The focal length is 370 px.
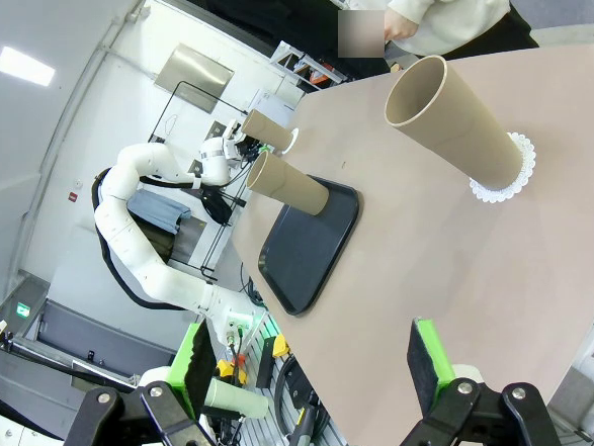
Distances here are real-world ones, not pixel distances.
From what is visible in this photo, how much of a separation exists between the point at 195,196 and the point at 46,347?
320.0 centimetres

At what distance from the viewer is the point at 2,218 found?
2.936m

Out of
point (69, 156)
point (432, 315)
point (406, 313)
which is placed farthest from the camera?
point (69, 156)

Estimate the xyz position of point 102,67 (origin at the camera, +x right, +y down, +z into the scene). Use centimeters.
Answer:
(-237.5, -190.8, 376.7)

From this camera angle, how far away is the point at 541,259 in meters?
0.303

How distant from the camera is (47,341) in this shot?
4.338 metres

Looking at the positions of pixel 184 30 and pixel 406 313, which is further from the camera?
pixel 184 30

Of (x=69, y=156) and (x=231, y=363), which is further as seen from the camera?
(x=69, y=156)

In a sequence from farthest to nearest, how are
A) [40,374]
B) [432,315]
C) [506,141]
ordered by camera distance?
1. [40,374]
2. [432,315]
3. [506,141]

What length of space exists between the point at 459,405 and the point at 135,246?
3.496 ft

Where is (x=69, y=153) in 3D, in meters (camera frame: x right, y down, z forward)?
(-2.778, -0.861, 3.827)

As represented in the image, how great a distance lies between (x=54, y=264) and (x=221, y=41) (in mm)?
3552

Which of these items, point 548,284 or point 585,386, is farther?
point 548,284

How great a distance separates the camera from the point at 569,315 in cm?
25.4

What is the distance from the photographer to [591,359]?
222mm

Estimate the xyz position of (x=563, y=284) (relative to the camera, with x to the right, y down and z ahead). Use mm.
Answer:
(245, 56, 272)

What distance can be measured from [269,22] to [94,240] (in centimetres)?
334.4

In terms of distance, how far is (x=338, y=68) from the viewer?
256.5 centimetres

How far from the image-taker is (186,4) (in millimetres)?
3946

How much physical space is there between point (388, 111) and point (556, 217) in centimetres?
20.7

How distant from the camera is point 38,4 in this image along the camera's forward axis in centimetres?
196.3

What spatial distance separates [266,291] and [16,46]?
2868 mm

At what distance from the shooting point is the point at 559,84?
346 millimetres
